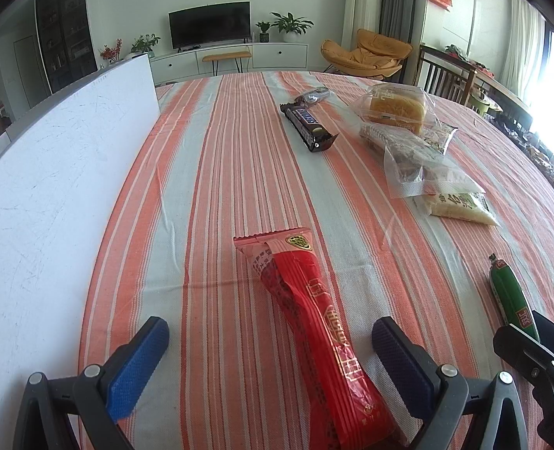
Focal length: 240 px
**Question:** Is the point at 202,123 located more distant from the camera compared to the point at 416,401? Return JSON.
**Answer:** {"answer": true}

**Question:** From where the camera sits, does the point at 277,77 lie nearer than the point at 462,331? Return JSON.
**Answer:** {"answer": false}

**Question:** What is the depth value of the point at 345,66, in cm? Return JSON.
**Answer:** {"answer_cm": 156.1}

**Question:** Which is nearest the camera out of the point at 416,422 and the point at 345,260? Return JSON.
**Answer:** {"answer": "point at 416,422"}

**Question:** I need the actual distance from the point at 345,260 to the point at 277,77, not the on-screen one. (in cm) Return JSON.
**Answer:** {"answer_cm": 42.3}

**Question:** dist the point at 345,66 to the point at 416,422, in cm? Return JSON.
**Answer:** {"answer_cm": 208.6}

